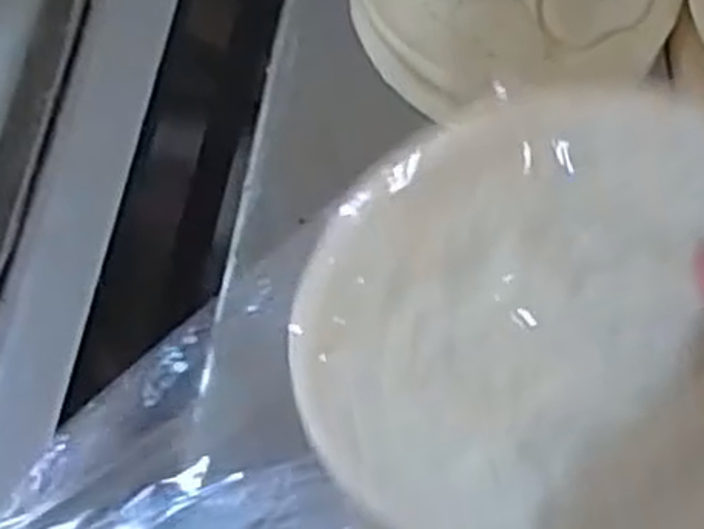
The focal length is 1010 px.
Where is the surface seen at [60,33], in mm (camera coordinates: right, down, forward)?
(-172, -138, 619)

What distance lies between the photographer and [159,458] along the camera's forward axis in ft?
2.001

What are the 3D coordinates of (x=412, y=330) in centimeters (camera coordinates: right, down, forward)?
(2.2, 2.4, 36.9)

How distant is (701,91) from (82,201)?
0.375 metres

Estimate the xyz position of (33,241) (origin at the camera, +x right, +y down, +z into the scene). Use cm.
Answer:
(-18.0, -1.4, 60.5)

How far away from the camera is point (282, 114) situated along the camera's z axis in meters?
0.639

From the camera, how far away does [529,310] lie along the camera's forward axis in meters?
0.365

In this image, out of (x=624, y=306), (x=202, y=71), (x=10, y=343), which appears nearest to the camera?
(x=624, y=306)

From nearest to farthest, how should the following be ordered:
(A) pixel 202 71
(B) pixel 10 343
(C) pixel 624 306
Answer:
(C) pixel 624 306, (B) pixel 10 343, (A) pixel 202 71

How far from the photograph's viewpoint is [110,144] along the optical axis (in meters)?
0.617

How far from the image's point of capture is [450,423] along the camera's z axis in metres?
0.386

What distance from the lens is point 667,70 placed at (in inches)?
24.66

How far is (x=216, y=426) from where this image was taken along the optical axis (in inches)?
24.36

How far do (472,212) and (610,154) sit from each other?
0.169ft

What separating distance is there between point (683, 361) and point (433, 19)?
0.306 meters

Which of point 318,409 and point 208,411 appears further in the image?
point 208,411

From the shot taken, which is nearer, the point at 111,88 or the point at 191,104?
the point at 111,88

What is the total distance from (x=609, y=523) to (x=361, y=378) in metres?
0.118

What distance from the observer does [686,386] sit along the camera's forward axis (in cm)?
37.7

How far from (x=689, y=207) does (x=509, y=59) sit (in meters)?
0.276

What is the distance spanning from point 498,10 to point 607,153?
293 millimetres

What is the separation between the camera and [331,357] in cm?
37.5

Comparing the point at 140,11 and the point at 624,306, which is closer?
the point at 624,306
